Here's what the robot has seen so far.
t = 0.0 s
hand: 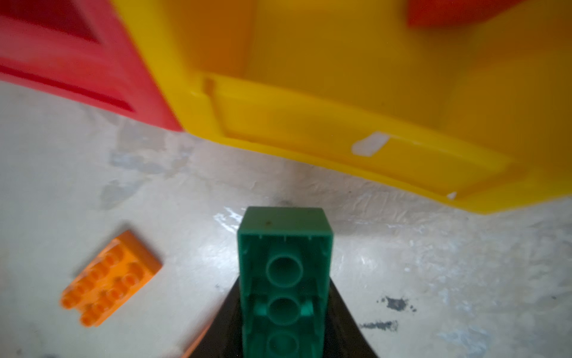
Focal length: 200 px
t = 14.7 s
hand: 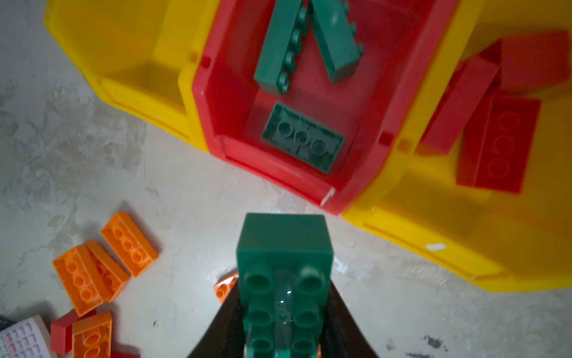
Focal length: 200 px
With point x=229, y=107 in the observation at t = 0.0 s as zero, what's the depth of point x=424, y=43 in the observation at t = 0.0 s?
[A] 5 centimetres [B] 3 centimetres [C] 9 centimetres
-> B
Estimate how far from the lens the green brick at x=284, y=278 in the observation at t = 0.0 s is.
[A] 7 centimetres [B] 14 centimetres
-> A
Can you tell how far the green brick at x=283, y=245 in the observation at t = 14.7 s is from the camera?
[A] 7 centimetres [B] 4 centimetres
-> A
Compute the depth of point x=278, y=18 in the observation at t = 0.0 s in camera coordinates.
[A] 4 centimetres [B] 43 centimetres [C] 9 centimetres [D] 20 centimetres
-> C
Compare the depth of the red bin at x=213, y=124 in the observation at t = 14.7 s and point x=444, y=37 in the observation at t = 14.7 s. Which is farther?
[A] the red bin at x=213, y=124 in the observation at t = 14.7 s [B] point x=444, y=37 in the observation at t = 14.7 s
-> A
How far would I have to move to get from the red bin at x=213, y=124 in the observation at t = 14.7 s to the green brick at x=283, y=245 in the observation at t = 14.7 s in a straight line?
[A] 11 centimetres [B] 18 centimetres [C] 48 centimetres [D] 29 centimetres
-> A
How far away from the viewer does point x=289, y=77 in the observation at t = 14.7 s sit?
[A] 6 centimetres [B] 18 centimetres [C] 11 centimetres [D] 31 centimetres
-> B
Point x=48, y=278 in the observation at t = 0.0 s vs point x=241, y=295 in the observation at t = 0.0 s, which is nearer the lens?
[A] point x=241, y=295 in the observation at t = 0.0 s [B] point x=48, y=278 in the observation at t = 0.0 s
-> A
